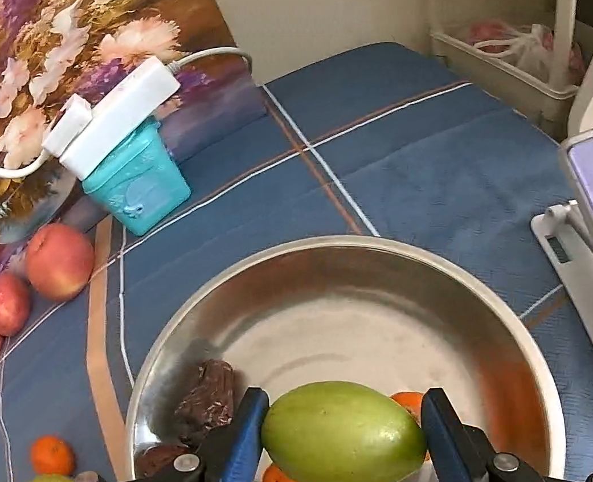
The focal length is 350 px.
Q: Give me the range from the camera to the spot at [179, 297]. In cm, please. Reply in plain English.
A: From the lens, the spot at [179, 297] is about 24.6 cm away.
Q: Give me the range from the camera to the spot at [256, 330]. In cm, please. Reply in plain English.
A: From the lens, the spot at [256, 330] is about 21.0 cm away.
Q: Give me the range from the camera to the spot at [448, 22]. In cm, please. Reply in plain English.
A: From the lens, the spot at [448, 22] is about 37.0 cm away.
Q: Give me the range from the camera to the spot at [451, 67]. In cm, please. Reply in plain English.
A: From the lens, the spot at [451, 67] is about 40.0 cm away.
